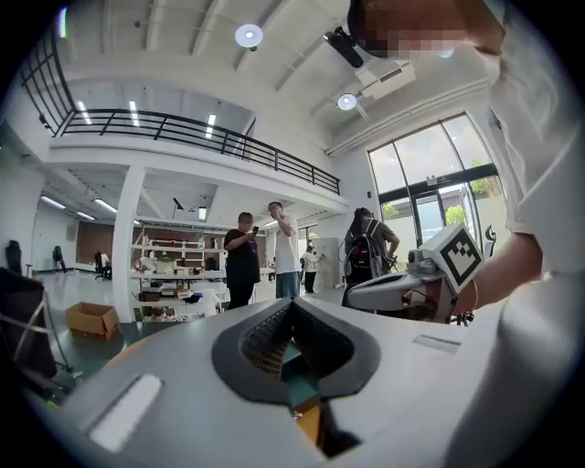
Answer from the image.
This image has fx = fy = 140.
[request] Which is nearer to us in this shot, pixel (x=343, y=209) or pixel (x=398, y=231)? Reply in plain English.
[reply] Pixel (x=398, y=231) is closest.
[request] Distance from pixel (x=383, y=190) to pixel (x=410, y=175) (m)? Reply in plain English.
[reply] Straight line: 0.94 m.
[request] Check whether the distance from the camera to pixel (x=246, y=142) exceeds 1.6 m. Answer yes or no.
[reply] Yes
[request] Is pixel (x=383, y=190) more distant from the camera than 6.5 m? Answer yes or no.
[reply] No
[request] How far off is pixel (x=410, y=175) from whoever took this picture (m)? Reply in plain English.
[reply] The depth is 3.06 m.
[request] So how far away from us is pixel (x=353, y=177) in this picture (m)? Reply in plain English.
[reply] That's 4.27 m.
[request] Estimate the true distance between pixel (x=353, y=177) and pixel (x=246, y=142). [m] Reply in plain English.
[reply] They're about 3.47 m apart.
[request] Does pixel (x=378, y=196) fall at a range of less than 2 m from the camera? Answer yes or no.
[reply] No
